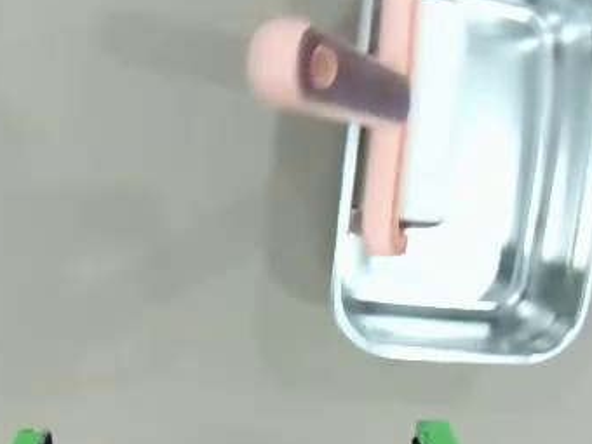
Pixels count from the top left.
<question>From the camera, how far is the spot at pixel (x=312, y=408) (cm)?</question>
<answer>Approximately 33.5 cm.</answer>
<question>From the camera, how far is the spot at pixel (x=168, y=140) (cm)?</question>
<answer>Approximately 30.9 cm.</answer>
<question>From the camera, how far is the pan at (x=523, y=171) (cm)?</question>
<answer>Approximately 32.8 cm.</answer>
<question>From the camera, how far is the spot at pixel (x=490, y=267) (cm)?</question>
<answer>Approximately 33.3 cm.</answer>
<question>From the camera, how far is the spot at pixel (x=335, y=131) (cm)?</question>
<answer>Approximately 31.7 cm.</answer>
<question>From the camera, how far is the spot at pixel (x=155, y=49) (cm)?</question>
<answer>Approximately 30.3 cm.</answer>
